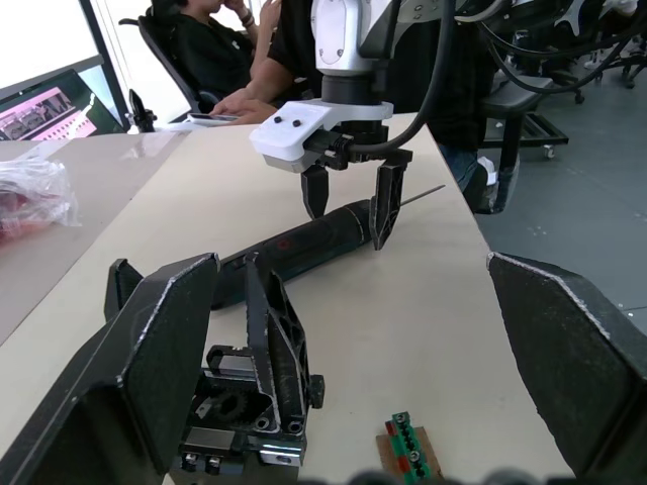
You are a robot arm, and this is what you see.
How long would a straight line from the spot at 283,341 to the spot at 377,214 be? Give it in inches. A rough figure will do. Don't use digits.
eight inches
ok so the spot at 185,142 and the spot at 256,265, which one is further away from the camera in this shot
the spot at 185,142
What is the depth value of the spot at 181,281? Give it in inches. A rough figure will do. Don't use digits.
three inches
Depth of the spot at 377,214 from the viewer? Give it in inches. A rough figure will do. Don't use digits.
twelve inches
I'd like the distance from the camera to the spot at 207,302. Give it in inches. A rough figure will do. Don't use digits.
four inches
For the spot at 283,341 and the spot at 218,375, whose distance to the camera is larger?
the spot at 218,375
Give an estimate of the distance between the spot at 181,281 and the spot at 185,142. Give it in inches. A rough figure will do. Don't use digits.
twenty-four inches
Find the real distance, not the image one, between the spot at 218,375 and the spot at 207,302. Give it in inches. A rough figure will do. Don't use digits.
four inches
